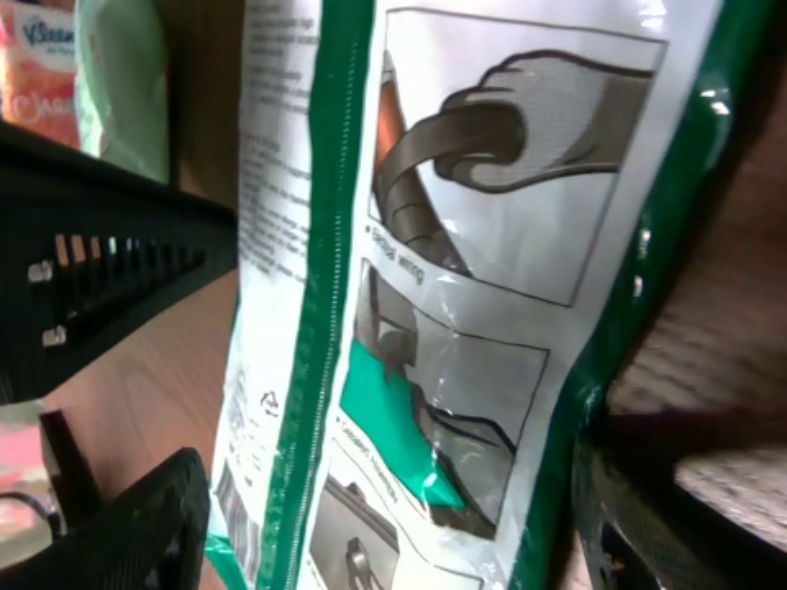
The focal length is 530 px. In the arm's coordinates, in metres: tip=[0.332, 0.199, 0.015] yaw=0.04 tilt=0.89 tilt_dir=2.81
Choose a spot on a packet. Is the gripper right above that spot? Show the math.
Packet: pixel (482, 138)
Going straight down, the gripper lands at: (463, 450)
Error right in the picture ≈ 0.006 m
Error up in the picture ≈ 0.063 m
Picture right, in the arm's axes = (cos(yaw), sin(yaw)) = (cos(0.04), sin(0.04)) = (0.999, 0.040)
Picture up, in the arm's axes = (-sin(yaw), cos(yaw)) = (-0.040, 0.999)
Move = error right × picture right + error up × picture up = 0.006 × (0.999, 0.040) + 0.063 × (-0.040, 0.999) = (0.003, 0.063) m
New position = tip + move = (0.332, 0.199) + (0.003, 0.063) = (0.335, 0.262) m
Distance to move = √(0.003² + 0.063²) = 0.063 m
Lined up (within 0.02 m)? 0.063 ≥ 0.02, so no
